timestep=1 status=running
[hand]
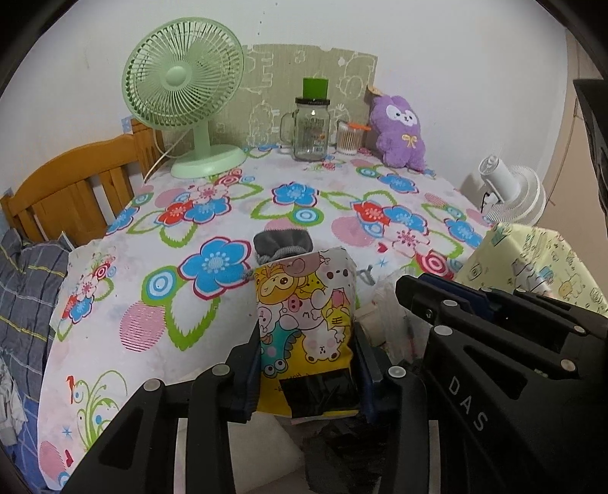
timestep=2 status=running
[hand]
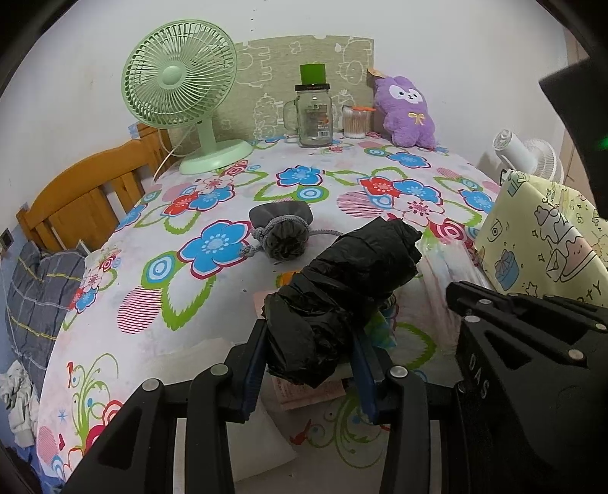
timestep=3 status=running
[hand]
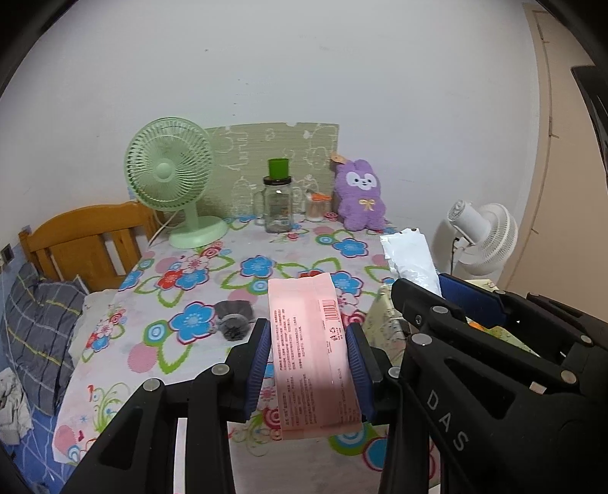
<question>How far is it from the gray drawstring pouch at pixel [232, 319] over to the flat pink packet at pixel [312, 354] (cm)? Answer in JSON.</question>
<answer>{"estimate_cm": 21.9}</answer>
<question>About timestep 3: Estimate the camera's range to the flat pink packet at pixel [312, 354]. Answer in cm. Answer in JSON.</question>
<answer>{"estimate_cm": 10.6}</answer>
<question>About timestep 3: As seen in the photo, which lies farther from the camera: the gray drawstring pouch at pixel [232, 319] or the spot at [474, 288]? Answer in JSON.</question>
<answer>{"estimate": "gray drawstring pouch at pixel [232, 319]"}</answer>
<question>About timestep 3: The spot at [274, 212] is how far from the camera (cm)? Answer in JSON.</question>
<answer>{"estimate_cm": 58.1}</answer>
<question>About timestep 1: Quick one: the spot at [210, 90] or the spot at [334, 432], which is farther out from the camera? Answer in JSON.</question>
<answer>{"estimate": "spot at [210, 90]"}</answer>
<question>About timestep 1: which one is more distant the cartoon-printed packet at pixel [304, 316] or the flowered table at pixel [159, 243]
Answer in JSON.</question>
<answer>{"estimate": "flowered table"}</answer>
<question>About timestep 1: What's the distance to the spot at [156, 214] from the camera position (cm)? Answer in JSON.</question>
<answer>{"estimate_cm": 32.0}</answer>
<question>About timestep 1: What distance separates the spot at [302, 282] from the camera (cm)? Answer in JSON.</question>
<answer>{"estimate_cm": 10.1}</answer>
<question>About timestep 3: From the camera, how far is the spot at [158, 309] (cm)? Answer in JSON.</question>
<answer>{"estimate_cm": 35.1}</answer>
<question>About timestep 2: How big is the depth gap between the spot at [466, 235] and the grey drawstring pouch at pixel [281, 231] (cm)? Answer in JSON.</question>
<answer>{"estimate_cm": 3.0}</answer>
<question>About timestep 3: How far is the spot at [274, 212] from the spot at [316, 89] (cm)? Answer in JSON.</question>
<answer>{"estimate_cm": 38.3}</answer>
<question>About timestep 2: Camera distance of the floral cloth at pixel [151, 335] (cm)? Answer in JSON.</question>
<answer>{"estimate_cm": 15.6}</answer>
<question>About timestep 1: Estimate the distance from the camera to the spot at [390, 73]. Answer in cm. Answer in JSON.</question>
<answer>{"estimate_cm": 47.7}</answer>
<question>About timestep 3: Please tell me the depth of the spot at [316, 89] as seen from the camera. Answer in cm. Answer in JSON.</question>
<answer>{"estimate_cm": 56.5}</answer>
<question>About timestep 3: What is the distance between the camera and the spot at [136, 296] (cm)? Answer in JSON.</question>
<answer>{"estimate_cm": 37.5}</answer>
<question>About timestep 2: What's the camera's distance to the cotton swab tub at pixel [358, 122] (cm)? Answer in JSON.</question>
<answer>{"estimate_cm": 49.3}</answer>
